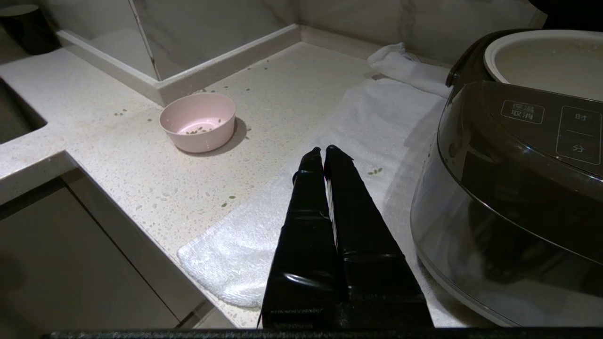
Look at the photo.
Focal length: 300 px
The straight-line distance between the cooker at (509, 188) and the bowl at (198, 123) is 47.9 cm.
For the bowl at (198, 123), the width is 12.0 cm.
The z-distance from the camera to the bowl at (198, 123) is 53.1 cm.
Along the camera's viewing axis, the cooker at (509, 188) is 17.5 cm out.
